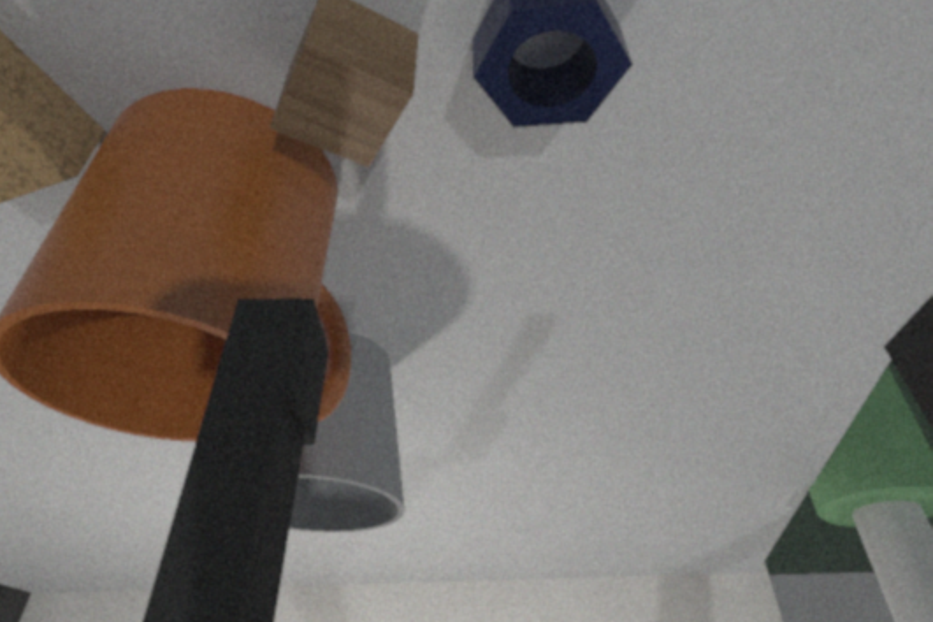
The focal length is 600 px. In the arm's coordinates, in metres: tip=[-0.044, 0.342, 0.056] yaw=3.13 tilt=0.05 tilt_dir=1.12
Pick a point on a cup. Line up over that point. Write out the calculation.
Cup: pixel (354, 454)
Where the gripper would land: (552, 15)
Gap right in the image ≈ -0.073 m
Gap up in the image ≈ -0.172 m
Image right, in the arm's axes = (cos(yaw), sin(yaw)) = (cos(3.13), sin(3.13)) = (-1.000, 0.012)
Image up, in the arm's axes = (-sin(yaw), cos(yaw)) = (-0.012, -1.000)
Move = gap right × image right + gap up × image up = -0.073 × (-1.000, 0.012) + (-0.172) × (-0.012, -1.000) = (0.075, 0.171) m
New position = tip + move = (-0.044, 0.342) + (0.075, 0.171) = (0.031, 0.513) m
Length of the move = √(0.075² + 0.171²) = 0.187 m
Lined up before moving (within 0.02 m)? 0.187 ≥ 0.02, so no
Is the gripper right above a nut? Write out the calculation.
Nut: pixel (559, 83)
Where the gripper would land: (552, 15)
Gap right in the image ≈ 0.004 m
Gap up in the image ≈ -0.017 m
Image right, in the arm's axes = (cos(yaw), sin(yaw)) = (cos(3.13), sin(3.13)) = (-1.000, 0.012)
Image up, in the arm's axes = (-sin(yaw), cos(yaw)) = (-0.012, -1.000)
Move = gap right × image right + gap up × image up = 0.004 × (-1.000, 0.012) + (-0.017) × (-0.012, -1.000) = (-0.004, 0.017) m
New position = tip + move = (-0.044, 0.342) + (-0.004, 0.017) = (-0.048, 0.359) m
Length of the move = √((-0.004)² + 0.017²) = 0.017 m
Lined up (within 0.02 m)? 0.017 < 0.02, so yes
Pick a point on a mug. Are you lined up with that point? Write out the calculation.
Mug: pixel (171, 252)
Where the gripper would land: (552, 15)
Gap right in the image ≈ -0.102 m
Gap up in the image ≈ -0.028 m
Image right, in the arm's axes = (cos(yaw), sin(yaw)) = (cos(3.13), sin(3.13)) = (-1.000, 0.012)
Image up, in the arm's axes = (-sin(yaw), cos(yaw)) = (-0.012, -1.000)
Move = gap right × image right + gap up × image up = -0.102 × (-1.000, 0.012) + (-0.028) × (-0.012, -1.000) = (0.102, 0.027) m
New position = tip + move = (-0.044, 0.342) + (0.102, 0.027) = (0.058, 0.369) m
Length of the move = √(0.102² + 0.027²) = 0.106 m
Lined up (within 0.02 m)? 0.106 ≥ 0.02, so no
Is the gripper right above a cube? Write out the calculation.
Cube: pixel (347, 79)
Where the gripper would land: (552, 15)
Gap right in the image ≈ -0.057 m
Gap up in the image ≈ -0.001 m
Image right, in the arm's axes = (cos(yaw), sin(yaw)) = (cos(3.13), sin(3.13)) = (-1.000, 0.012)
Image up, in the arm's axes = (-sin(yaw), cos(yaw)) = (-0.012, -1.000)
Move = gap right × image right + gap up × image up = -0.057 × (-1.000, 0.012) + (-0.001) × (-0.012, -1.000) = (0.057, 0.000) m
New position = tip + move = (-0.044, 0.342) + (0.057, 0.000) = (0.013, 0.342) m
Length of the move = √(0.057² + 0.000²) = 0.057 m
Lined up (within 0.02 m)? 0.057 ≥ 0.02, so no
